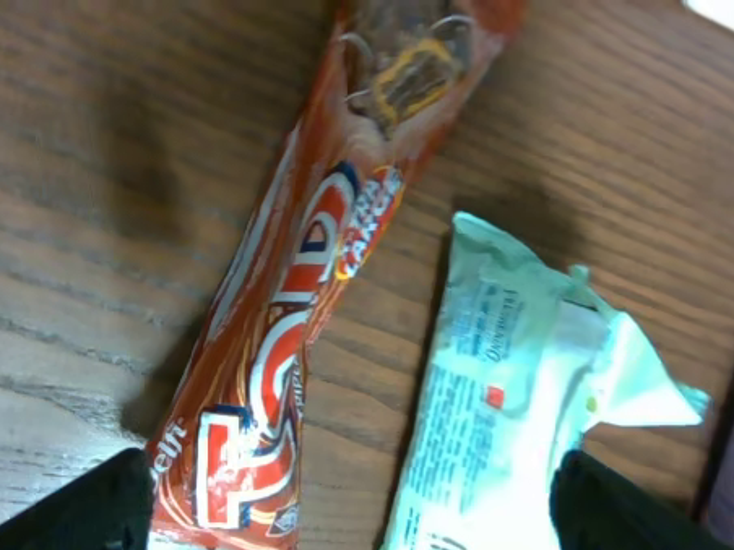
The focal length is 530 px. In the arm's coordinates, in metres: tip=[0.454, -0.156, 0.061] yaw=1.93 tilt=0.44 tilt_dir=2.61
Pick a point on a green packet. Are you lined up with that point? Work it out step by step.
Green packet: at (544, 367)
Spot straight below the gripper: (298, 408)
Error right in the image ≈ 0.061 m
Error up in the image ≈ 0.008 m
Image right, in the arm's axes = (cos(yaw), sin(yaw)) = (cos(1.93), sin(1.93)) = (-0.352, 0.936)
Image up, in the arm's axes = (-sin(yaw), cos(yaw)) = (-0.936, -0.352)
Move = error right × image right + error up × image up = 0.061 × (-0.352, 0.936) + 0.008 × (-0.936, -0.352) = (-0.029, 0.054) m
New position = tip + move = (0.454, -0.156) + (-0.029, 0.054) = (0.425, -0.102) m
Distance to move = √((-0.029)² + 0.054²) = 0.061 m
Lined up (within 0.02 m)? 0.061 ≥ 0.02, so no
